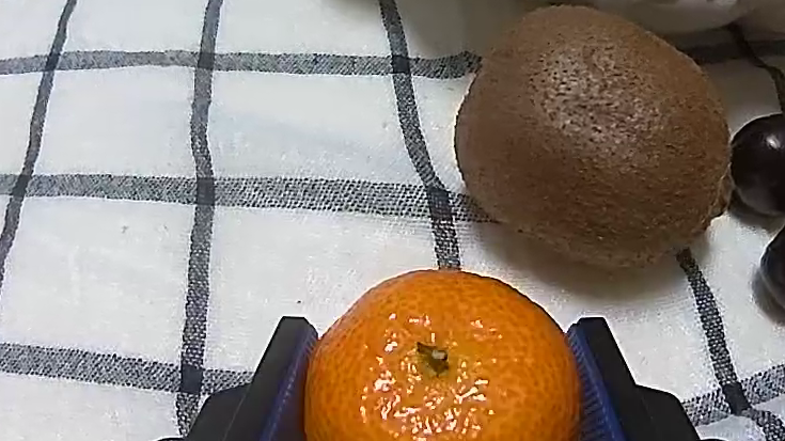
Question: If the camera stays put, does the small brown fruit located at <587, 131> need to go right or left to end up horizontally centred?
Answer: Left

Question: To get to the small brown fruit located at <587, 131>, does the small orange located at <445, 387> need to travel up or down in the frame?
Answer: Up

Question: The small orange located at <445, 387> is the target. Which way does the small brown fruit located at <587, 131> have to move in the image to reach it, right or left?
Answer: Left

